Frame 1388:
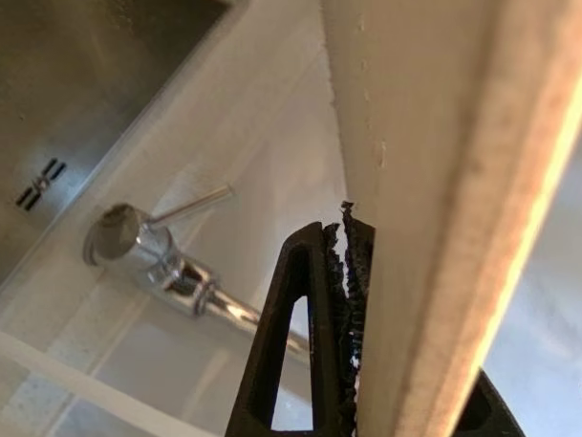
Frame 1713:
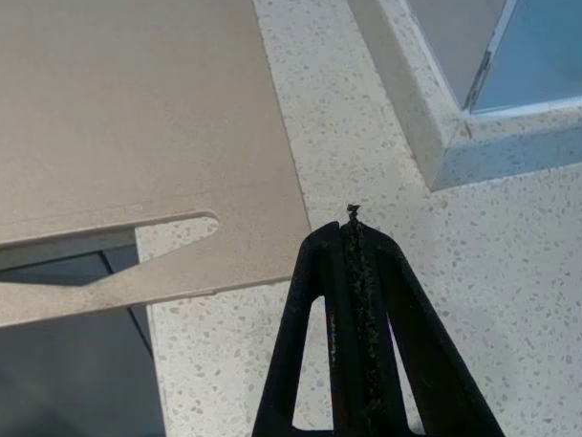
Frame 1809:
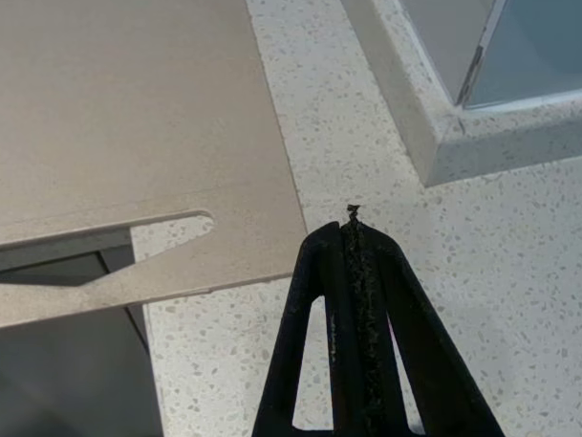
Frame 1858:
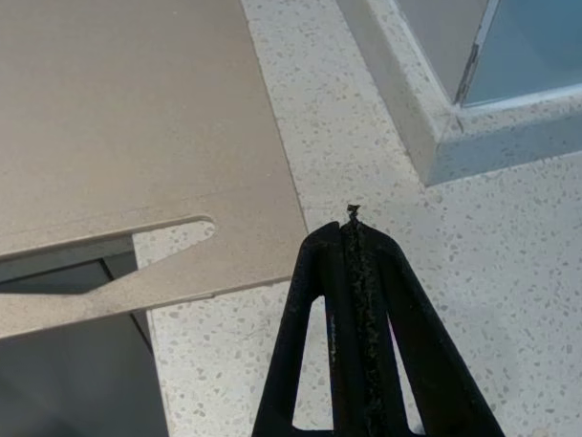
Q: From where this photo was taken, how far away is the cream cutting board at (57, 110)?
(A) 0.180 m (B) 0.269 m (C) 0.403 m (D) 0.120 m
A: (C) 0.403 m
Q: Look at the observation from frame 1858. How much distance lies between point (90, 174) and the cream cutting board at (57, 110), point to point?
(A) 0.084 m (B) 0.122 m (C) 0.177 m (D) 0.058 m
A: (D) 0.058 m
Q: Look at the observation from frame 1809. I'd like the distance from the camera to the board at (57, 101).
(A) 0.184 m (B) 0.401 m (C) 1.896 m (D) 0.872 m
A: (B) 0.401 m
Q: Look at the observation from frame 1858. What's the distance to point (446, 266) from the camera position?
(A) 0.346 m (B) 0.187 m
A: (A) 0.346 m
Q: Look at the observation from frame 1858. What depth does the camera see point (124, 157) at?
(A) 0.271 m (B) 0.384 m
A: (B) 0.384 m
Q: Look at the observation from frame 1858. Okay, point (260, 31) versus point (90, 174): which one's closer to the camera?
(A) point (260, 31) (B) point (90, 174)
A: (B) point (90, 174)
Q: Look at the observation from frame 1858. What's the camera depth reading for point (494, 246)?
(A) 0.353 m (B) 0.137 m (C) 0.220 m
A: (A) 0.353 m
